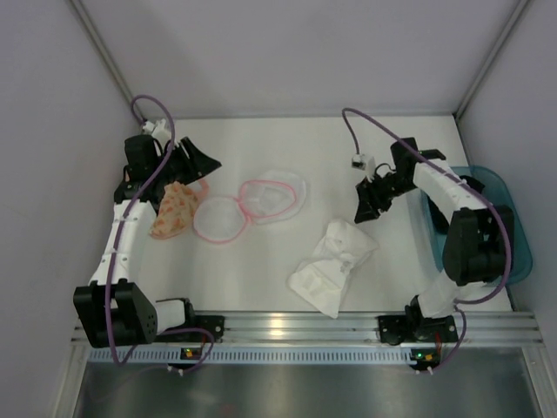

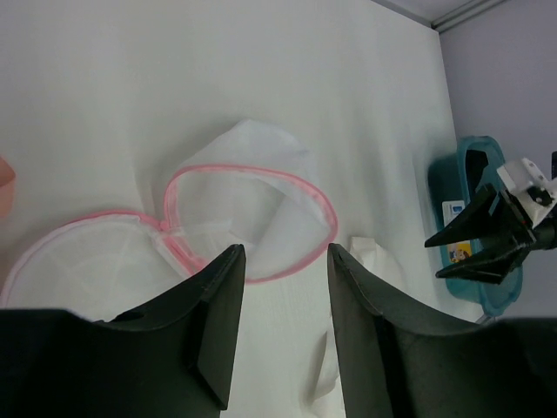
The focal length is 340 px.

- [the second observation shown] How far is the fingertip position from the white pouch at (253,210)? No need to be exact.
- 27 cm
